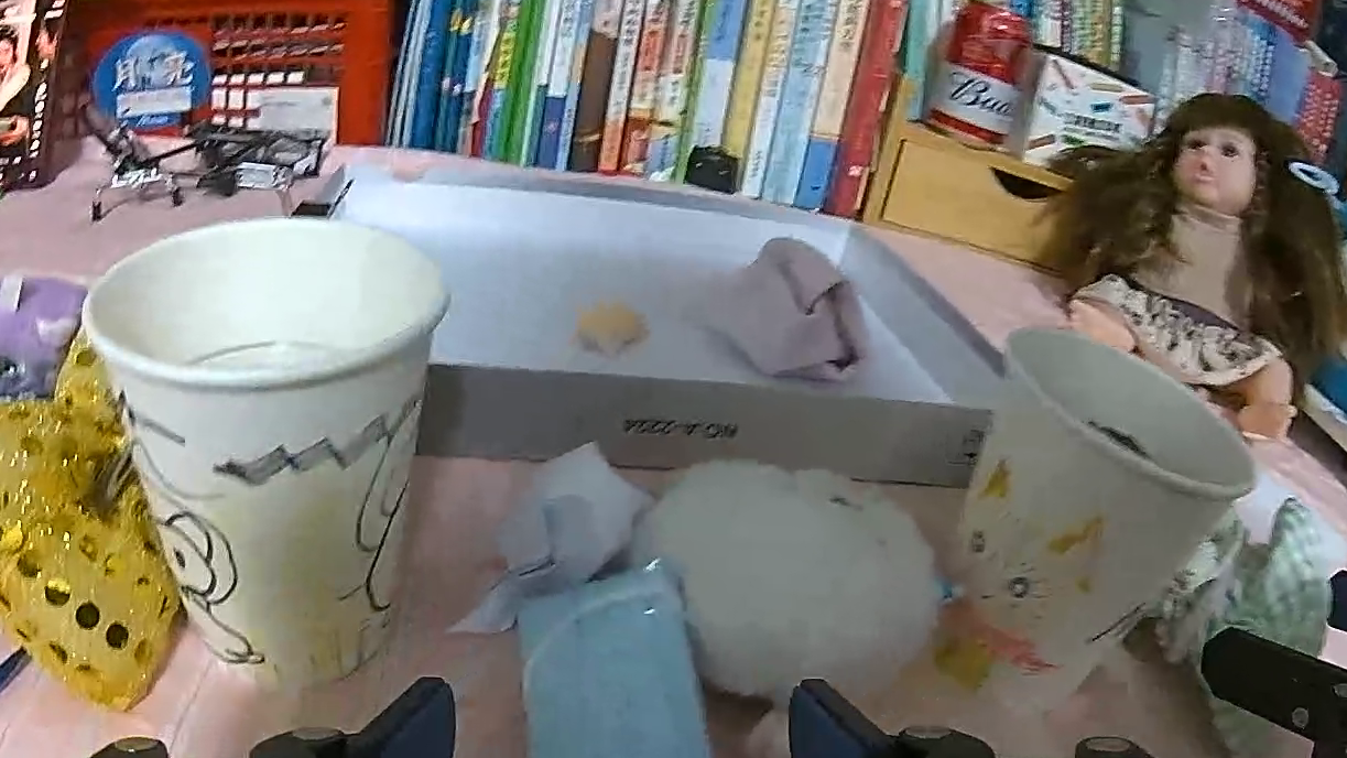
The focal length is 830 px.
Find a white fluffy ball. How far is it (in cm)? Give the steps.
Position in the image: (802, 573)
Endpoints: (671, 571), (939, 605)
Size in pixels = √((939 - 671)² + (605 - 571)²) = 270 px
True size ≈ 6.6 cm
Depth = focal length · true size / size in pixels = 830 · 6.6 / 270 = 20.3 cm
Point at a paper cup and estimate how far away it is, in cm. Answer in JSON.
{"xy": [318, 375], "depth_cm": 12.7}
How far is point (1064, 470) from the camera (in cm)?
17.1
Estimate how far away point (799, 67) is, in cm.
57.0
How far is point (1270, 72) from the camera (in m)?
0.527
